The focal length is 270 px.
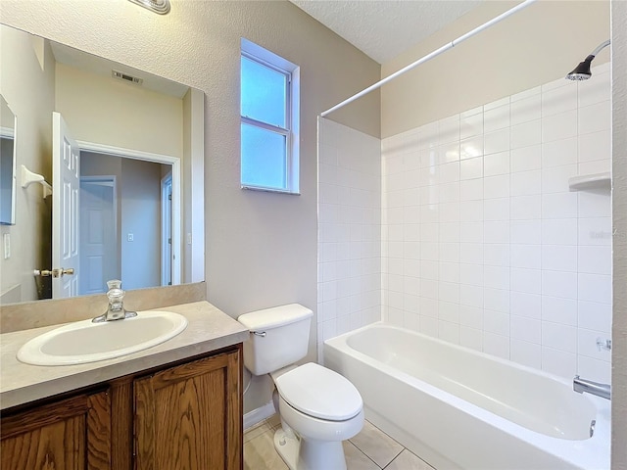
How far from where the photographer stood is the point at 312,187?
76.8 inches

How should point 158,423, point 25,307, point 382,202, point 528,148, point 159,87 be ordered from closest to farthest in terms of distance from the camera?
point 158,423
point 25,307
point 159,87
point 528,148
point 382,202

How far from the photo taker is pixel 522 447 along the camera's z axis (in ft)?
3.58

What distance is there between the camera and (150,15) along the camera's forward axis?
1.29m

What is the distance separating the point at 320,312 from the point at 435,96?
1862 mm

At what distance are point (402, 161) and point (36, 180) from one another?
225cm

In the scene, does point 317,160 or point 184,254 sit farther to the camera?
point 317,160

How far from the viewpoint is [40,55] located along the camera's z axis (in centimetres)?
108

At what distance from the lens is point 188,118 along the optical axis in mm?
1413

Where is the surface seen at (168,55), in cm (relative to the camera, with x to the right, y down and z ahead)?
(-72, -89, 135)

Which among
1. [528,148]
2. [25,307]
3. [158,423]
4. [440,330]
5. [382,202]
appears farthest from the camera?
[382,202]

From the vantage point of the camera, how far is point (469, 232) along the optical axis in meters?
1.91

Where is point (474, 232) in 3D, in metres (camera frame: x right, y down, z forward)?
(1.12, -0.02, 1.89)

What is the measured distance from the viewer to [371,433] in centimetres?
165

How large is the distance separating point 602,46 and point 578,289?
1.17 m

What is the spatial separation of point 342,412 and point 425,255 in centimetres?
137

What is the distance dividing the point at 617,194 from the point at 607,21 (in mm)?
1929

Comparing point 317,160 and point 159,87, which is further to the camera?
point 317,160

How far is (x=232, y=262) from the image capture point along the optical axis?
5.17 ft

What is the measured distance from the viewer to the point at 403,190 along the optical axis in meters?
2.30

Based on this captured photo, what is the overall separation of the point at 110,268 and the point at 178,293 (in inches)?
12.3

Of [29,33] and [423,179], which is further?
[423,179]

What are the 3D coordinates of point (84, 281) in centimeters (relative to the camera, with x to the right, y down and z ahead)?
(-98, 20, 117)
